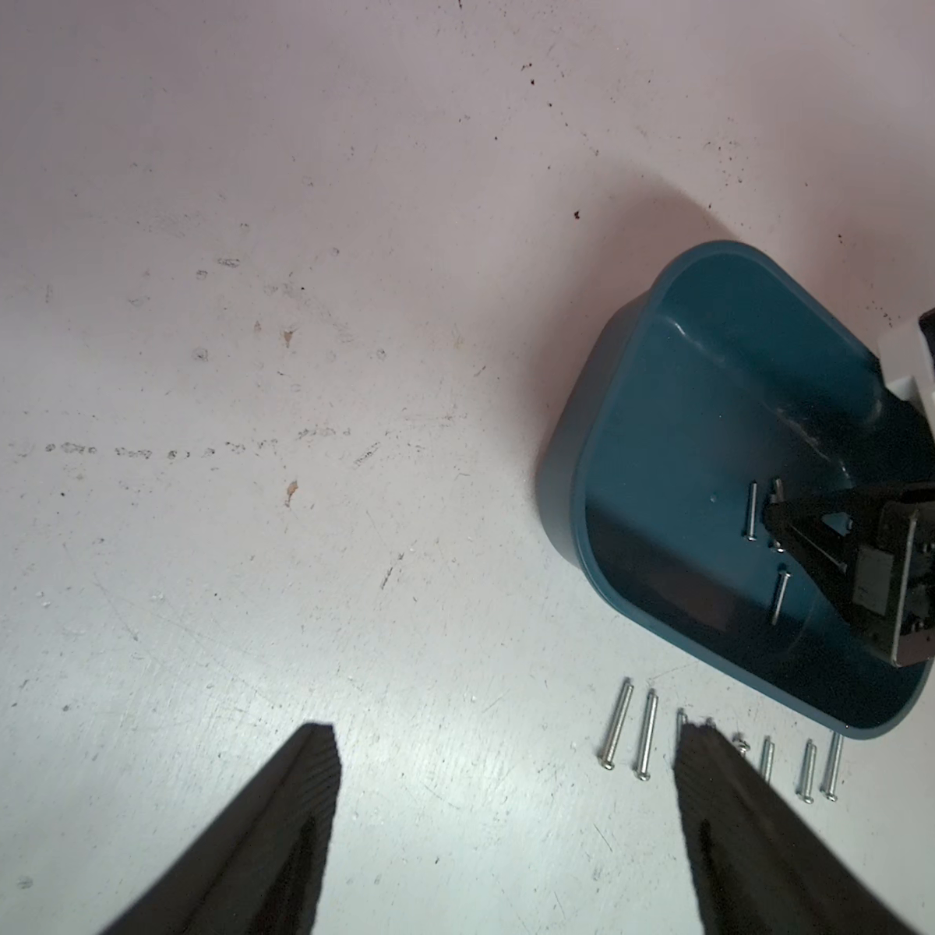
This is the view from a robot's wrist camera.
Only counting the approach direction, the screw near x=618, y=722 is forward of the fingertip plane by 0.133 m.
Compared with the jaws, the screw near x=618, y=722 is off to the right.
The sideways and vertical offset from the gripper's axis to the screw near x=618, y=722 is 0.064 m to the right and 0.161 m down.
